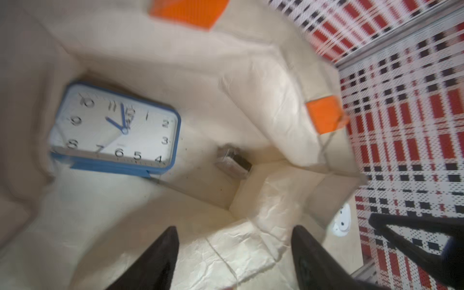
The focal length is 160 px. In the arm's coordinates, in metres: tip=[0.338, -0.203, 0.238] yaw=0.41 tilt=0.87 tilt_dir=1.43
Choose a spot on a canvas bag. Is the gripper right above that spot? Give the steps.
Canvas bag: pixel (250, 100)
Spot straight below the gripper: (166, 203)
Error right in the image: about 0.062 m
Error up in the image: about 0.126 m
Image right, in the arm's axes = (cos(yaw), sin(yaw)) = (cos(0.41), sin(0.41)) = (0.917, 0.399)
Image up, in the arm's axes = (-sin(yaw), cos(yaw)) = (-0.399, 0.917)
Move = error right * image right + error up * image up = 0.062 * (0.917, 0.399) + 0.126 * (-0.399, 0.917) = (0.007, 0.140) m
New position = tip + move = (0.338, -0.203) + (0.007, 0.140) = (0.345, -0.063) m
Distance to move = sqrt(0.007^2 + 0.140^2) = 0.140 m
Lined up (within 0.02 m)? 0.140 >= 0.02, so no
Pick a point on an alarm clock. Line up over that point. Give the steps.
Alarm clock: pixel (115, 127)
Spot straight below the gripper: (166, 203)
Error right in the image: about -0.083 m
Error up in the image: about 0.102 m
Image right, in the arm's axes = (cos(yaw), sin(yaw)) = (cos(0.41), sin(0.41)) = (0.917, 0.399)
Image up, in the arm's axes = (-sin(yaw), cos(yaw)) = (-0.399, 0.917)
Move = error right * image right + error up * image up = -0.083 * (0.917, 0.399) + 0.102 * (-0.399, 0.917) = (-0.117, 0.060) m
New position = tip + move = (0.338, -0.203) + (-0.117, 0.060) = (0.221, -0.143) m
Distance to move = sqrt((-0.117)^2 + 0.060^2) = 0.131 m
Lined up to begin with (within 0.02 m)? 0.131 >= 0.02, so no
